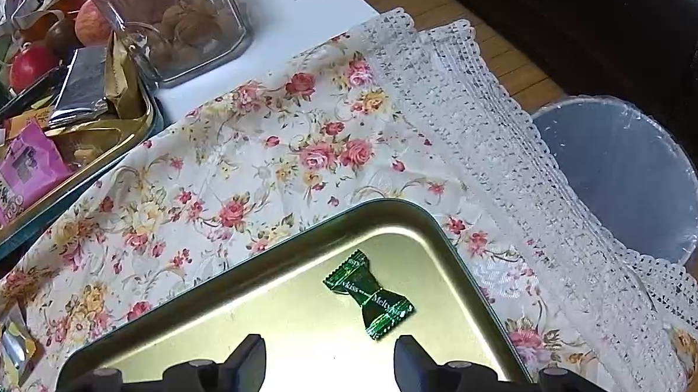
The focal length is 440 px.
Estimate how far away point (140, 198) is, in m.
0.37
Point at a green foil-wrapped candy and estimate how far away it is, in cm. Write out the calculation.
Location: (370, 296)
Edges: (340, 263), (396, 326)
Apparent size = sqrt((396 - 340)^2 + (326 - 263)^2) = 84 px
Real size ≈ 5.8 cm
Depth = focal length * real size / apparent size = 440 * 5.8 / 84 = 30.4 cm
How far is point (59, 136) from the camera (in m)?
0.36
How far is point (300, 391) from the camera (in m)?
0.28
